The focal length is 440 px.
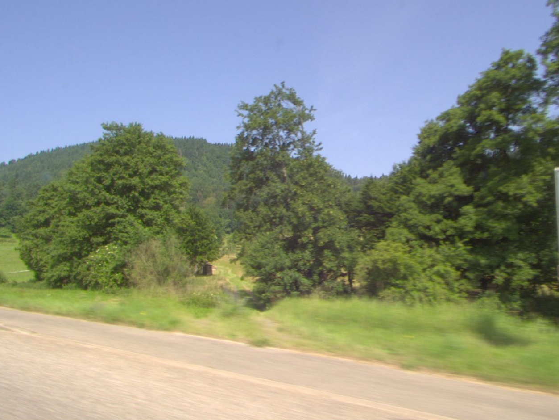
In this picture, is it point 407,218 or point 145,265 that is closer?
point 407,218

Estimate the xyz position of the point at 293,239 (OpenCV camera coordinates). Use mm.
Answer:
(1132, 2124, 33171)

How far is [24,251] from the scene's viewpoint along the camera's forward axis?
2471 inches

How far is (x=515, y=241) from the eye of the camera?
87.7 ft

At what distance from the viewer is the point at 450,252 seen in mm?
25222

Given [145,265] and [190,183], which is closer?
[145,265]

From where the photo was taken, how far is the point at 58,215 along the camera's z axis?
218 ft

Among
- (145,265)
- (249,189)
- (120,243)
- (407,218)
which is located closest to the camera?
(407,218)

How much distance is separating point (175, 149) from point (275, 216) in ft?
75.7

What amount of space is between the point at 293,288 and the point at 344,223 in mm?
6251

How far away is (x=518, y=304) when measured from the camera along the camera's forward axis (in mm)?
24661

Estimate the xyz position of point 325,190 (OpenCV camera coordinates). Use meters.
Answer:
(3.58, -1.45, 33.43)

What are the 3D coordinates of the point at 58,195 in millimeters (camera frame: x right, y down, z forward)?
(-27149, -1617, 57133)

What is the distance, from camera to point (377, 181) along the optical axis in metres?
37.8

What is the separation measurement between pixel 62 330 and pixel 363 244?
85.4 feet

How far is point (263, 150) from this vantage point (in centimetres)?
3499

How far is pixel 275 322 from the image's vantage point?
394 inches

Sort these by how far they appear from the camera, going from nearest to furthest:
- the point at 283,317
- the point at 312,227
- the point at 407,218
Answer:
the point at 283,317 < the point at 407,218 < the point at 312,227

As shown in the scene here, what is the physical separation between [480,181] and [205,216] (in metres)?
57.8

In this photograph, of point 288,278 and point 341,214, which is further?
point 341,214

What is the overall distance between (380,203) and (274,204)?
403 inches

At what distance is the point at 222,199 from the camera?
37.6 meters

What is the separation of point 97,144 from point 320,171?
104 feet
